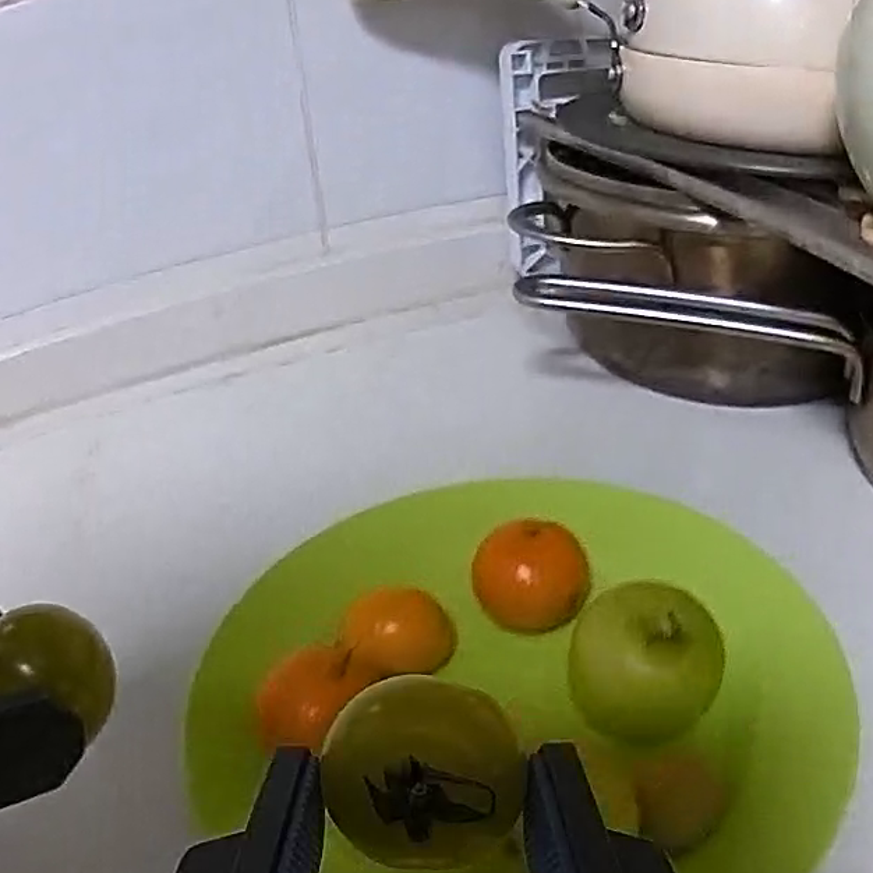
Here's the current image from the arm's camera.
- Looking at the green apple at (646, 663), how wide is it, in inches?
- about 1.8 inches
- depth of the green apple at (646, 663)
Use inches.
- about 9.6 inches
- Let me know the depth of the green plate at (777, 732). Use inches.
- about 9.9 inches
